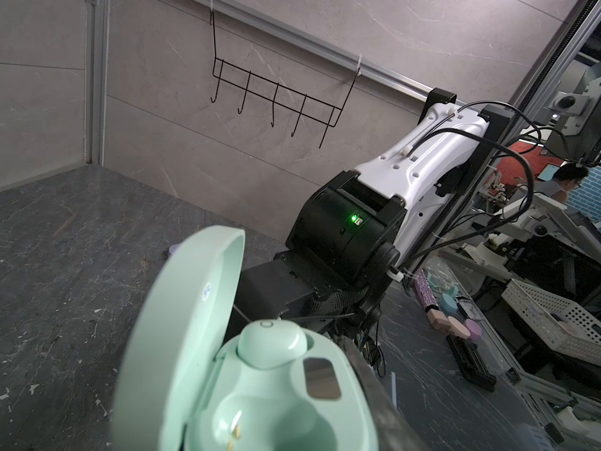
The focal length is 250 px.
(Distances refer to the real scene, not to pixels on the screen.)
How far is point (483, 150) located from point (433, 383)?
18.04 inches

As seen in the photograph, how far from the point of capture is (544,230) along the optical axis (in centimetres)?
72.8

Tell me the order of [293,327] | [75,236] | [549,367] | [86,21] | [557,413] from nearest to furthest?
[293,327] → [75,236] → [86,21] → [557,413] → [549,367]

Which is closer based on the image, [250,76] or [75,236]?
[75,236]

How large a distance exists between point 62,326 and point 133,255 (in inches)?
6.71

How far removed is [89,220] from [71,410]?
0.368m

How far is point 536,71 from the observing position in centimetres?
57.7

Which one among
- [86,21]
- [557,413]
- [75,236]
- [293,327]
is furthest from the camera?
[557,413]

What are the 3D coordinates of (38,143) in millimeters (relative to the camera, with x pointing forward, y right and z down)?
(558, -632, -185)

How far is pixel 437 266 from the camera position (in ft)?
3.350

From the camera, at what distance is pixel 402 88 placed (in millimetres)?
596

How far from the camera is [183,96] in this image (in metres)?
0.655

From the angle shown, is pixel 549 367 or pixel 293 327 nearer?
pixel 293 327

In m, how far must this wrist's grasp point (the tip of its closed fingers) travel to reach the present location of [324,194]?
0.147

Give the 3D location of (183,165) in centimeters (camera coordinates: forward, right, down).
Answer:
(74.3, -35.9, -17.3)

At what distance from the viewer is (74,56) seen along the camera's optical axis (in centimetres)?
56.3

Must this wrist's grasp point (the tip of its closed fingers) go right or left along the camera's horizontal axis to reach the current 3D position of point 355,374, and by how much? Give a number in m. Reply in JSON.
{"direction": "right", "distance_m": 0.023}

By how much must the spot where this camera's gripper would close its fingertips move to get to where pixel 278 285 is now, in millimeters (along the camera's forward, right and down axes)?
(81, -9, -8)

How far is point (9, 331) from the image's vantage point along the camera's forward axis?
1.040ft

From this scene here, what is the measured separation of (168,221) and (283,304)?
568mm

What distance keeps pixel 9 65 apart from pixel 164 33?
1.039 ft

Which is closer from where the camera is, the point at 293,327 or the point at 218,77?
the point at 293,327

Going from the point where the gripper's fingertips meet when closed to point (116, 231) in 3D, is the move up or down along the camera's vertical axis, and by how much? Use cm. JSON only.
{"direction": "up", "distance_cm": 3.5}

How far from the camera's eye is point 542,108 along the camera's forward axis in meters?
0.594

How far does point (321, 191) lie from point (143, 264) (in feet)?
1.438

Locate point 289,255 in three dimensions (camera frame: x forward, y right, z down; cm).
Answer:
(22.0, -1.1, 2.3)

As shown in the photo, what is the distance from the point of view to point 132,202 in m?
0.625
